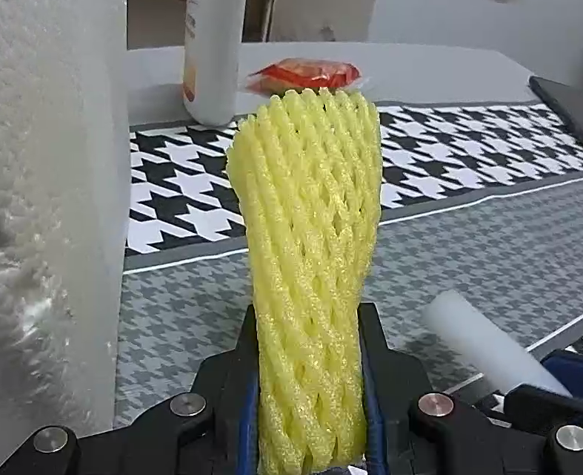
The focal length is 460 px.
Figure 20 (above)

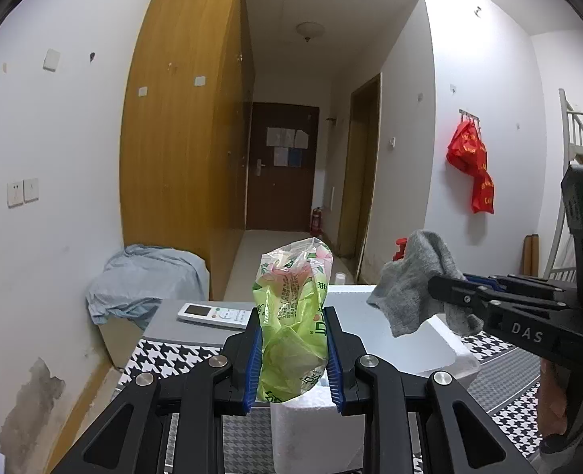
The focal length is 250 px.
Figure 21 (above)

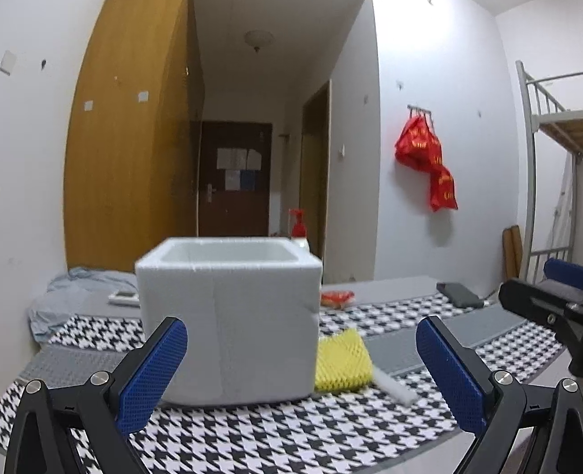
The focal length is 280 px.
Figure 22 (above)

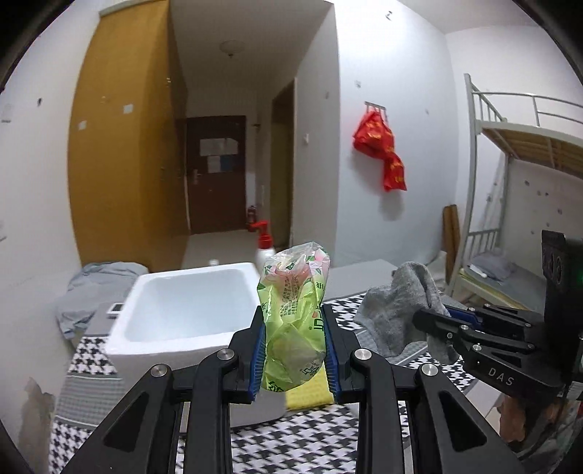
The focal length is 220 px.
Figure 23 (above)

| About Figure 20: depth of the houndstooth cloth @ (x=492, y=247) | 25 cm. |
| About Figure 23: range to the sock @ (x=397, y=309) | 18 cm. |
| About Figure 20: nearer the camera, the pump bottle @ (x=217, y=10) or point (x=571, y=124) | The pump bottle @ (x=217, y=10). |
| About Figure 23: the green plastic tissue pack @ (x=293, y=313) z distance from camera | 11 cm. |
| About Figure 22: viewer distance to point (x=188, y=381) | 24 cm. |
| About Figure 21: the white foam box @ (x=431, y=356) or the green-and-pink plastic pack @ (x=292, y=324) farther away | The white foam box. |
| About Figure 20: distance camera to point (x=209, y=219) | 24 cm. |
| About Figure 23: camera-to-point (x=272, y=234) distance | 306 cm. |
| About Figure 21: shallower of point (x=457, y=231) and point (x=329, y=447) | Point (x=329, y=447). |
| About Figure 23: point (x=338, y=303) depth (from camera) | 51 cm. |
